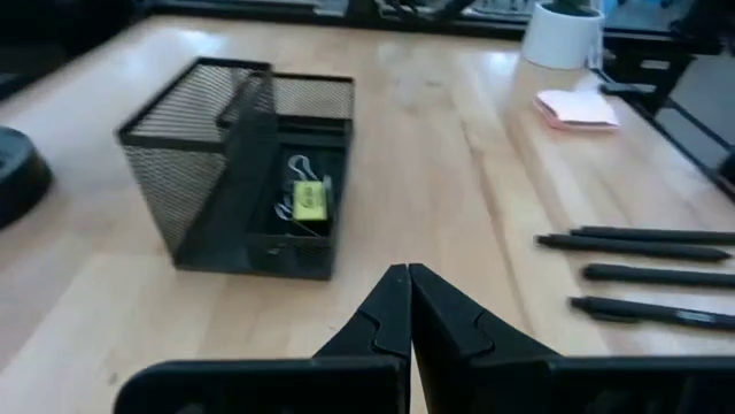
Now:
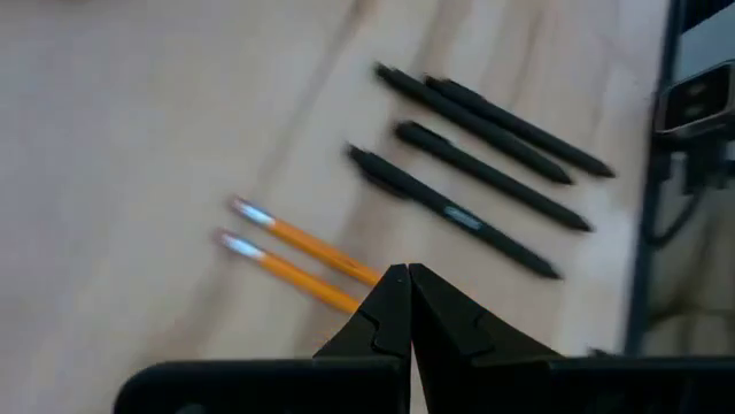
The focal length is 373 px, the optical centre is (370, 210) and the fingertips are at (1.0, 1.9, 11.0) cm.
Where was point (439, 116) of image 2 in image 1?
[599, 253]
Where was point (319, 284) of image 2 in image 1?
out of view
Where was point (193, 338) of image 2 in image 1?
out of view
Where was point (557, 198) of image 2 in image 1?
[729, 271]
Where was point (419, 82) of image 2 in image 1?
[568, 235]
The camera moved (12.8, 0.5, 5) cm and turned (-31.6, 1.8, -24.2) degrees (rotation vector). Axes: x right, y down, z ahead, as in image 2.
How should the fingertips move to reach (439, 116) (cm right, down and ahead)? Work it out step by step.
Same point in image 1: (599, 253)
Lens distortion: small
Corrected for the turn = (599, 253) rotated by (31.6, -1.8, 24.2) degrees = (594, 138)
Parallax in x = 594 - 439 = 155 px
Pixels from centre = 594 - 370 = 224 px
Depth = (focal length * move right - pixels from centre * move ahead) / parallax = (373 * 12.8 - 224 * 5) / 155 = (4774.4 - 1120) / 155 = 3654.4 / 155 = 23.6 cm
Right of the camera = (x - centre x) * depth / focal length = (439 - 370) * 23.6 / 373 = 4.4 cm
Down from the camera = (y - centre y) * depth / focal length = (116 - 210) * 23.6 / 373 = -5.9 cm
Offset = (right, down, depth) - fingertips = (4.4, -5.9, 23.6) - (1.0, 1.9, 11.0) = (3.4, -7.8, 12.6) cm
Between the fingers? no
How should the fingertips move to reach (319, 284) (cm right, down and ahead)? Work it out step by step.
Same point in image 1: out of view, so can't triangulate
Depth ≈ 18.7 cm
Right of the camera = (x - centre x) * depth / focal length = (319 - 370) * 18.7 / 373 = -2.6 cm
Down from the camera = (y - centre y) * depth / focal length = (284 - 210) * 18.7 / 373 = 3.7 cm
Offset = (right, down, depth) - fingertips = (-2.6, 3.7, 18.7) - (1.0, 1.9, 11.0) = (-3.6, 1.8, 7.7) cm
Between the fingers? no
